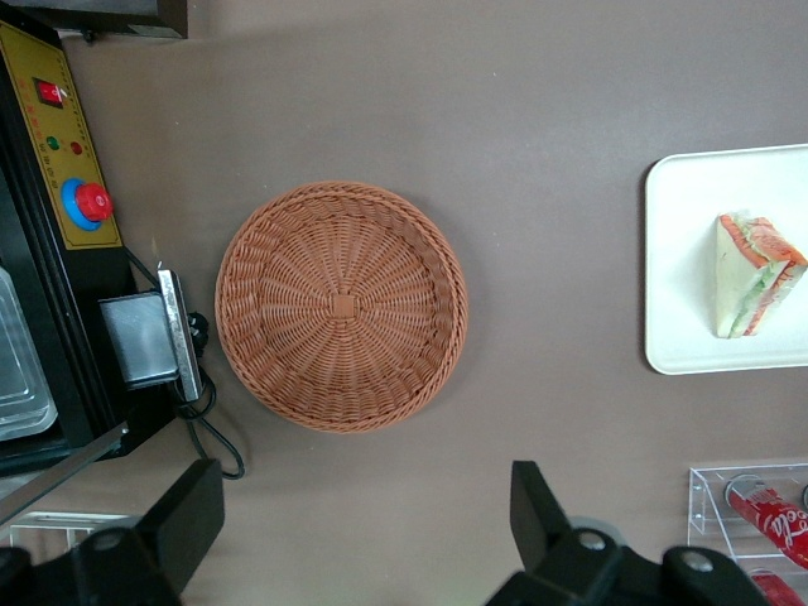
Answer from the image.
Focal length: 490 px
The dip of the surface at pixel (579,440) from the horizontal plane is 0°.
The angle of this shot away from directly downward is 10°.
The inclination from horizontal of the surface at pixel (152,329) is 16°.
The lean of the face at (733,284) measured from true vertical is 5°.
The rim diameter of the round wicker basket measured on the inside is 0.273 meters.
